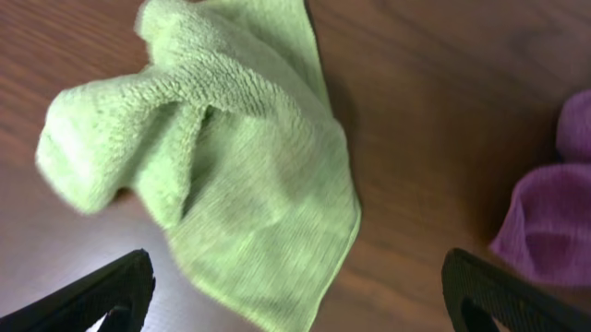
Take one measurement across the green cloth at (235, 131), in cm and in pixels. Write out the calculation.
Actual span: about 20.4 cm
Endpoints: (166, 237), (308, 21)
Apparent span = sqrt((308 - 166)^2 + (237 - 21)^2) = 258 px
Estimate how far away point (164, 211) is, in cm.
21.4
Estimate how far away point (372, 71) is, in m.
0.250
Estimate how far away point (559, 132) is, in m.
0.245
